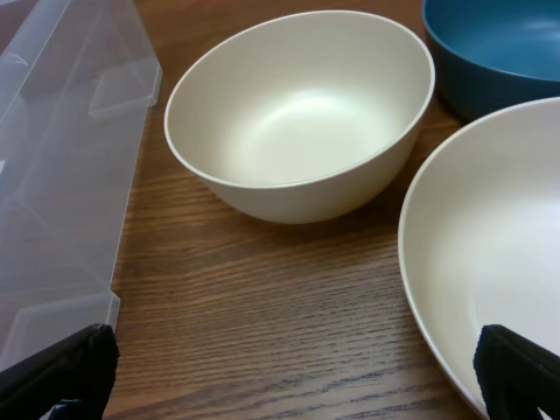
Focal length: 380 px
[INFO] distance camera to the spot at pixel (361, 382): 18.3 centimetres
[INFO] nearer item, the spot at pixel (275, 242) vs the spot at pixel (117, 103): the spot at pixel (275, 242)
[INFO] nearer item, the spot at pixel (116, 113) vs the spot at pixel (176, 322): the spot at pixel (176, 322)
[INFO] Euclidean distance the spot at pixel (275, 242) to the spot at pixel (117, 103): 16.8 centimetres
